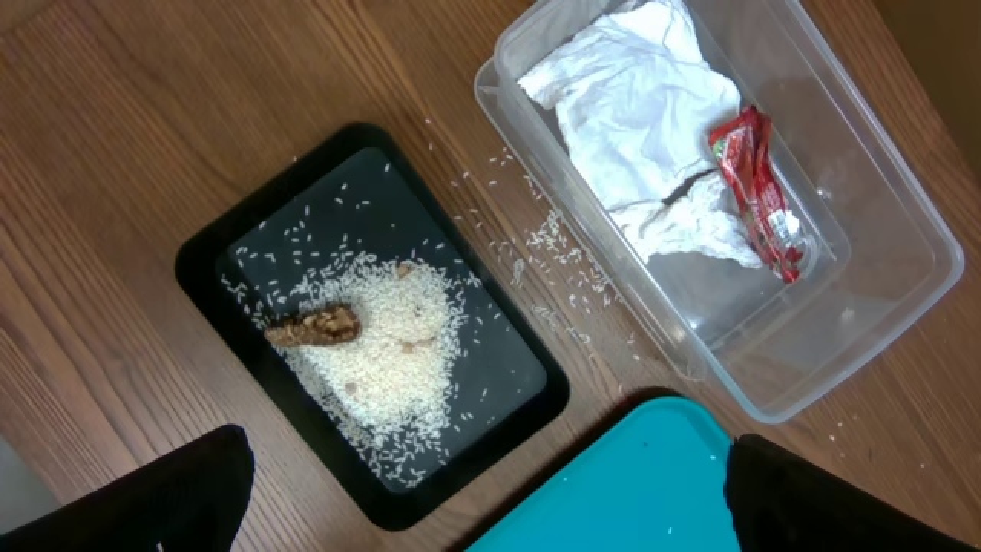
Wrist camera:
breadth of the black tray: 7.8 in
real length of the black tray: 11.3 in
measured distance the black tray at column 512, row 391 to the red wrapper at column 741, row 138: 10.6 in
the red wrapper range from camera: 15.0 in
